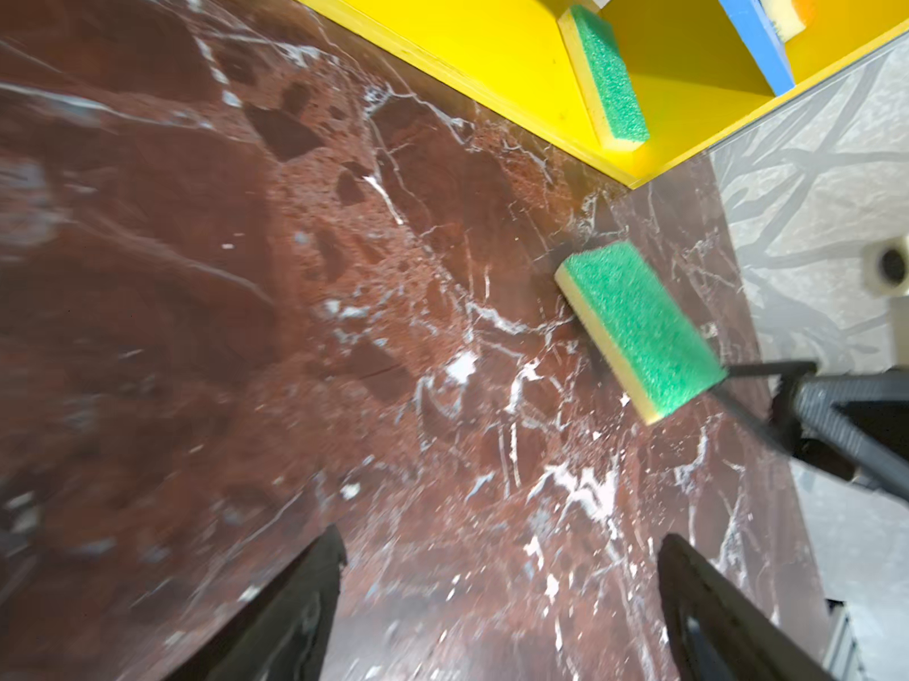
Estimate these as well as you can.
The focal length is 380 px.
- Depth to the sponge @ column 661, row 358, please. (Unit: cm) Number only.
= 24.9
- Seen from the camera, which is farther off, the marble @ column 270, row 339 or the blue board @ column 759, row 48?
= blue board
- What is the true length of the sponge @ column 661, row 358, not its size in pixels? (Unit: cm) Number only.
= 11.4
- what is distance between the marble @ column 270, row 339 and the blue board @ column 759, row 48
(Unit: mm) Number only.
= 339
